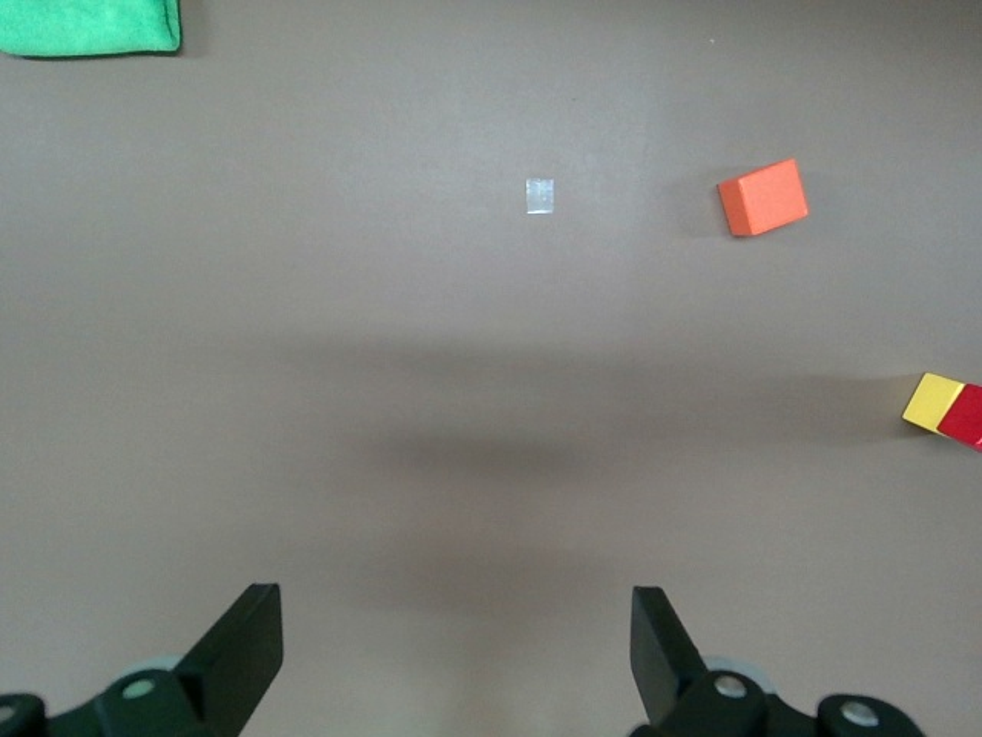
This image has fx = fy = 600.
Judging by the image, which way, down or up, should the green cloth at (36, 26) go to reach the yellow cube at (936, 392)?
Down
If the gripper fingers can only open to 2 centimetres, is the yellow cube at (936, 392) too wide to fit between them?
Yep
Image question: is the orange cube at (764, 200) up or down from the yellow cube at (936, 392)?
Up
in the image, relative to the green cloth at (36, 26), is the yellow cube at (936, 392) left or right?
Right
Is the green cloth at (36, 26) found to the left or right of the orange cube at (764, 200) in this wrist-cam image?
Left
